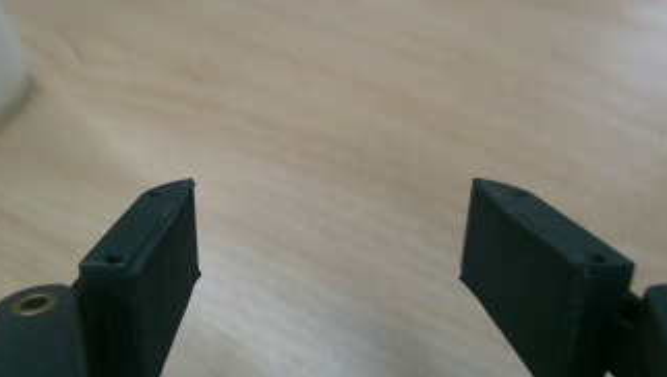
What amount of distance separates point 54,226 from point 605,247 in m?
0.158

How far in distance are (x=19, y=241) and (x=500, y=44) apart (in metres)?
0.220

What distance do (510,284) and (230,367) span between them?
0.270 ft

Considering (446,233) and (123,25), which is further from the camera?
(123,25)

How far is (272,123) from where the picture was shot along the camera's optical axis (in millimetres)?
183

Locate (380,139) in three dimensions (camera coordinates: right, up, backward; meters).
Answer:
(0.018, 0.020, -0.182)

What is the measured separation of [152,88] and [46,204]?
6.6cm

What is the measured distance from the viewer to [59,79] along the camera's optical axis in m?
0.189

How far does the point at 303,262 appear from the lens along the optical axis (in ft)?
0.491

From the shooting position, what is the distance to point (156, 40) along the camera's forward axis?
0.680 feet

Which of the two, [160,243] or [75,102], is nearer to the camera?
[160,243]

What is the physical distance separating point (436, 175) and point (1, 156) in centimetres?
16.8

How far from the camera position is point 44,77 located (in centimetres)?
18.9

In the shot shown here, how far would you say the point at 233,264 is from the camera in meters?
0.147

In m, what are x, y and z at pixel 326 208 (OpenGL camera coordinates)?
(-0.003, -0.007, -0.162)

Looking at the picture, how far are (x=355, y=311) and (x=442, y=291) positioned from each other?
0.029 metres

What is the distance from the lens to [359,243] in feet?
0.510

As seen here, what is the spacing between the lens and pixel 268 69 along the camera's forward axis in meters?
0.201

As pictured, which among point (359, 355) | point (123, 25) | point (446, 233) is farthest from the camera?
point (123, 25)

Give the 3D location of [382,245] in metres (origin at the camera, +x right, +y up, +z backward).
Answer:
(0.016, -0.019, -0.156)

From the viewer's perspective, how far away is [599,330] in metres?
0.073

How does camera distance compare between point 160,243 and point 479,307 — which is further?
point 479,307

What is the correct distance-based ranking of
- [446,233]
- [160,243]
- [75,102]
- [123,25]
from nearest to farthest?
1. [160,243]
2. [446,233]
3. [75,102]
4. [123,25]
